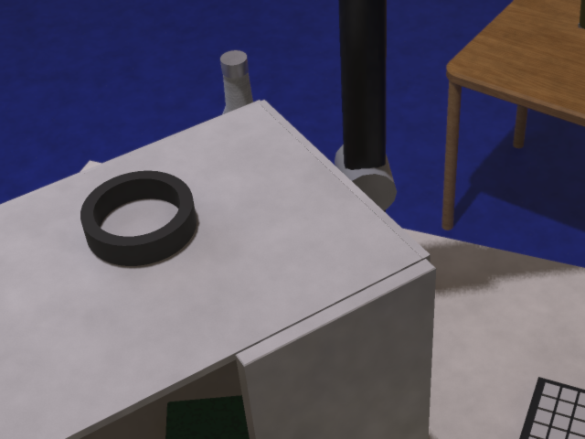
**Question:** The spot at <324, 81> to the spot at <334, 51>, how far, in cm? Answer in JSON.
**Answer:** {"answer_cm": 16.6}

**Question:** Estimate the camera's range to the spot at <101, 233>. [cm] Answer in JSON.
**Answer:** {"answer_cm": 81.1}

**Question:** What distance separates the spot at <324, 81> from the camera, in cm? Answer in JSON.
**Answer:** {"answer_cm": 285.4}

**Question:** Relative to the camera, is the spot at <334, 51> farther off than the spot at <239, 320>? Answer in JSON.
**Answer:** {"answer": true}

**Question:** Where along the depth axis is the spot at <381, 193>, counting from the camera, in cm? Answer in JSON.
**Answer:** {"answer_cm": 108.4}

